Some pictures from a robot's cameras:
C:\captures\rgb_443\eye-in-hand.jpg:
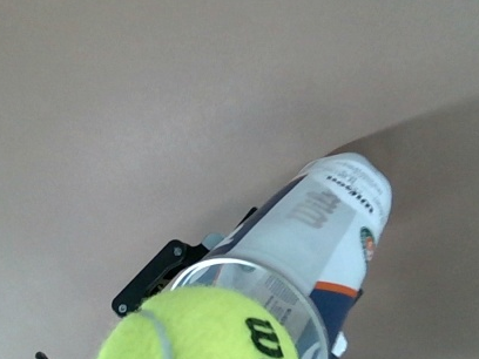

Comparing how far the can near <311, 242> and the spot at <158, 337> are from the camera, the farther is the can near <311, 242>.
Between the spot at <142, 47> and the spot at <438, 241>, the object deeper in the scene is the spot at <142, 47>.
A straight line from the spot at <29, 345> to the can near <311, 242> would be 60 cm long.
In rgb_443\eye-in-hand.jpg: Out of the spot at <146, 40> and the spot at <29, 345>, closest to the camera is the spot at <146, 40>.
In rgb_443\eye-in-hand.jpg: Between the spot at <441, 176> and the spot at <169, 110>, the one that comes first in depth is the spot at <441, 176>.
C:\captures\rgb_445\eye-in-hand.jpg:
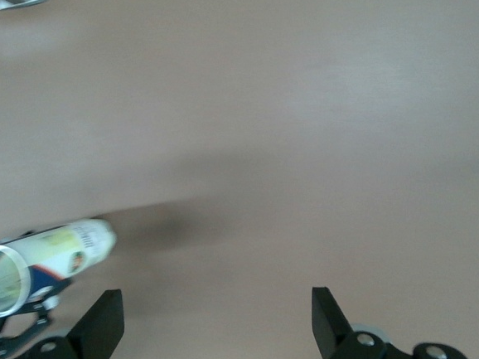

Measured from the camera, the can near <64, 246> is 39 cm away.
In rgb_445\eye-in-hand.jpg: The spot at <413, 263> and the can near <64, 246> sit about 50 cm from each other.
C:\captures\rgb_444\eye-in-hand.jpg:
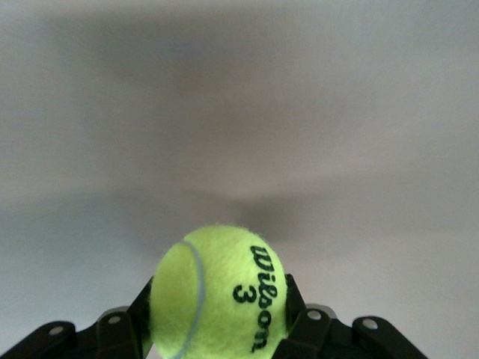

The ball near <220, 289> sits 11 cm from the camera.
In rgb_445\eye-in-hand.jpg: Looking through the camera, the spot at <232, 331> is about 55 cm away.
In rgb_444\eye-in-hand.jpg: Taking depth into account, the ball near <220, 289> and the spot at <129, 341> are 3 cm apart.
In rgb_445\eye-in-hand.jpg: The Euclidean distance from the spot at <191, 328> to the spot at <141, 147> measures 32 cm.
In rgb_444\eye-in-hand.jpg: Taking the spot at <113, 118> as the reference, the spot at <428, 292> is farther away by 7 cm.
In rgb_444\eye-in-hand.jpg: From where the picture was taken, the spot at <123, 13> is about 13 cm away.
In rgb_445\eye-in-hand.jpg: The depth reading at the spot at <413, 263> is 49 cm.
